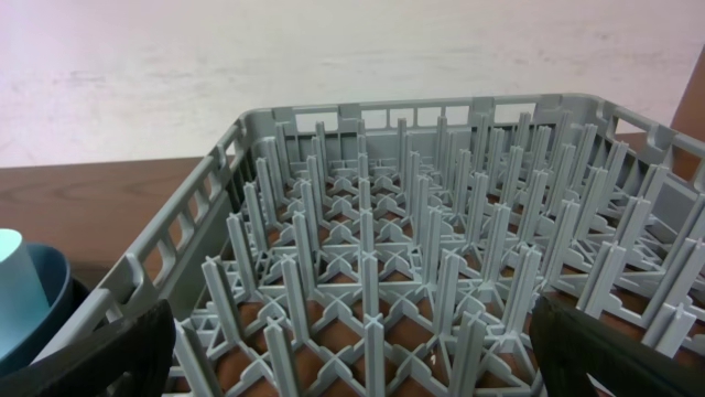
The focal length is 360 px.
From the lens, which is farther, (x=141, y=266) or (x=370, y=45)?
(x=370, y=45)

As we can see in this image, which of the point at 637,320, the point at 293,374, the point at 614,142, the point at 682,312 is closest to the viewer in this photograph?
the point at 293,374

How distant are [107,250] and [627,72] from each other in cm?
77.2

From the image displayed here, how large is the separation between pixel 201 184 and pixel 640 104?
0.676m

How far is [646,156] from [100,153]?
79.5cm

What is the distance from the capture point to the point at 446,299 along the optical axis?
0.829ft

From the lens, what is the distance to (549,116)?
46.9cm

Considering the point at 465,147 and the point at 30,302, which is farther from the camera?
the point at 465,147

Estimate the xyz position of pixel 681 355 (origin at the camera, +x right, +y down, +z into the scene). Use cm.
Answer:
(24.0, 11.4, 25.6)

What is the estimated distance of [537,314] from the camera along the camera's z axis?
91mm

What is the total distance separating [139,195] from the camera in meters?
0.513

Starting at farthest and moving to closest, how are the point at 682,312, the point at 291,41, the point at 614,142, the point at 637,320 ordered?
the point at 291,41 → the point at 614,142 → the point at 637,320 → the point at 682,312

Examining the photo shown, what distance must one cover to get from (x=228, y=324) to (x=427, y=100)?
14.95 inches

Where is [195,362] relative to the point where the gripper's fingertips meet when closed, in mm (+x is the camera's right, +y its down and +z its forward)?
(-87, 59, 108)

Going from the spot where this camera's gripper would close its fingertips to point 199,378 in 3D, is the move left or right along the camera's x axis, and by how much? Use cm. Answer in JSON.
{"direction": "left", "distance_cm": 8.7}

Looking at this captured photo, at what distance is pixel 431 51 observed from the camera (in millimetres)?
539

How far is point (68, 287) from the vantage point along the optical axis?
0.293m

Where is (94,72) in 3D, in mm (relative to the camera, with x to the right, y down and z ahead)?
(-397, -194, 550)

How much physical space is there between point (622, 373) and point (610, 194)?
441mm

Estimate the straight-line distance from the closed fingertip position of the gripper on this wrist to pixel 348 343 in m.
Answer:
0.202

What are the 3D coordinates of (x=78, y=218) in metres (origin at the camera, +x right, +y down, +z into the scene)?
(-0.358, 0.029, 0.468)

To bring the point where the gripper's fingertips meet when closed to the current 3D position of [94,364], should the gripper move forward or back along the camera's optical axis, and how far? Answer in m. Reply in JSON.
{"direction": "back", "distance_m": 0.028}

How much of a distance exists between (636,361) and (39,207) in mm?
656

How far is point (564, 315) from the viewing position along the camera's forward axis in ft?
0.264

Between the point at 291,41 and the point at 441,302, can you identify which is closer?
the point at 441,302

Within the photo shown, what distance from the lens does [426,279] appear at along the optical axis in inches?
12.40

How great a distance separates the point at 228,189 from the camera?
1.321 ft
